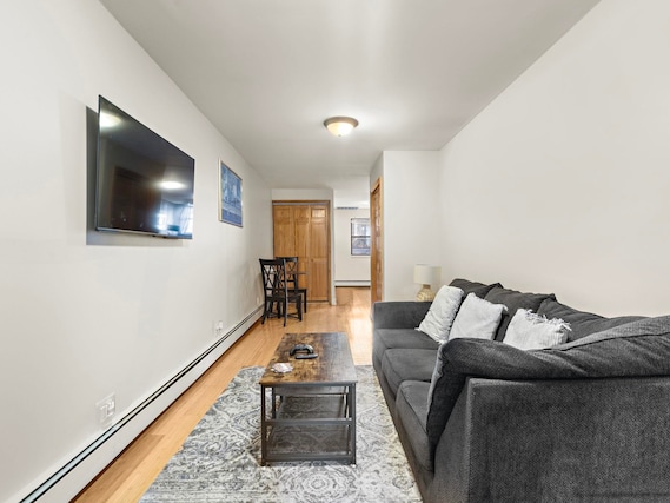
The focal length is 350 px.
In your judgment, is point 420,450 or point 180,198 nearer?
point 420,450

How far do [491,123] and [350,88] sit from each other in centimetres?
129

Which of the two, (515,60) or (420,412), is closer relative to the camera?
(420,412)

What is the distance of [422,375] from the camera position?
6.37ft

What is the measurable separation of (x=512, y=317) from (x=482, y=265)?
1351 mm

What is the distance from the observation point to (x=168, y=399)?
2.52m

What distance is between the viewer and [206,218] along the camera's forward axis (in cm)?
342

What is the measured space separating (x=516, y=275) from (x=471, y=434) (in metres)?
1.98

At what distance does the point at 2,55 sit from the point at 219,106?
1.90 m

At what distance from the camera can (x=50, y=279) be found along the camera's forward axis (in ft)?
4.85

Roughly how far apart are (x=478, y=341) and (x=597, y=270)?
1235 millimetres

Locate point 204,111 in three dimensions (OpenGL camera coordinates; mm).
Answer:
(-1190, 1276, -3182)

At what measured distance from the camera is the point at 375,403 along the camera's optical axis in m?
2.56

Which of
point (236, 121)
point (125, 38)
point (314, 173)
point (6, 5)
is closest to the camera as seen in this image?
point (6, 5)

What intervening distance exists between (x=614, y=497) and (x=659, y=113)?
1.50m

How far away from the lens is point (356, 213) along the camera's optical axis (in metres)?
10.3

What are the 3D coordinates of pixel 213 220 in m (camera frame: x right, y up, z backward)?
(-1.26, 0.32, -3.63)

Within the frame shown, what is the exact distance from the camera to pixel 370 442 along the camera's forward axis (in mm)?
2049

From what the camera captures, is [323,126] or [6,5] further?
[323,126]

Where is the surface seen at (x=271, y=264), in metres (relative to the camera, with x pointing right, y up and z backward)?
(-1.00, -0.20, -5.47)

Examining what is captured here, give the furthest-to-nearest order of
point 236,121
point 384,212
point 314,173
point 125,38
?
point 314,173, point 384,212, point 236,121, point 125,38

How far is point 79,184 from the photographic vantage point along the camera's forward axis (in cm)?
165

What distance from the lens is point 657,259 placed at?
149 cm
